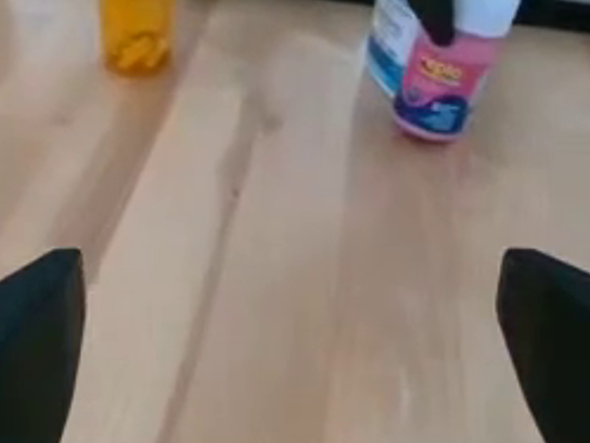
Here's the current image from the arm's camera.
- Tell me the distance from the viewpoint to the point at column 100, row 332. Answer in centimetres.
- 27.8 cm
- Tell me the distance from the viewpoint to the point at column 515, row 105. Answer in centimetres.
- 42.7 cm
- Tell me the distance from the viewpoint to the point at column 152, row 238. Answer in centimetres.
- 31.8 cm
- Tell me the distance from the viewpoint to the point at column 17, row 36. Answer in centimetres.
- 42.9 cm
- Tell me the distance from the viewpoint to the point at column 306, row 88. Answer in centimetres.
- 41.9 cm
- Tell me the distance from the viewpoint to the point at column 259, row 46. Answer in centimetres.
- 44.7 cm
